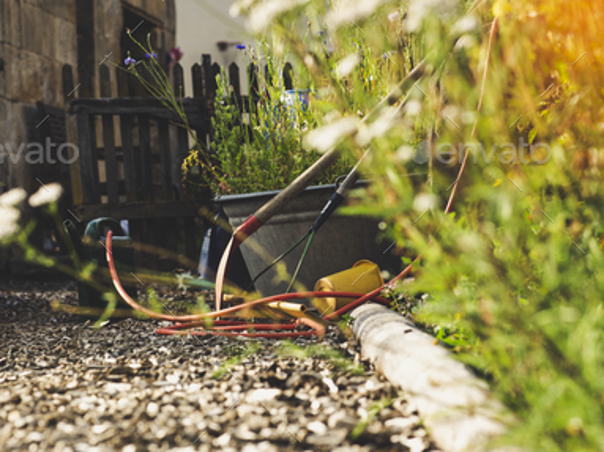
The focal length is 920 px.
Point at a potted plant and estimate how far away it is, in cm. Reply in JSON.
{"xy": [267, 170], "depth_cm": 303.2}
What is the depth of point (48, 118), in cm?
499.3
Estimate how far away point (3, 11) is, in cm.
480.2
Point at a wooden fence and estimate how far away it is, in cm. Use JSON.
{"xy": [147, 153], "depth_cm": 436.7}
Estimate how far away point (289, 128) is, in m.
3.034
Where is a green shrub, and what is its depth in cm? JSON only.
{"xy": [262, 140], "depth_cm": 304.8}
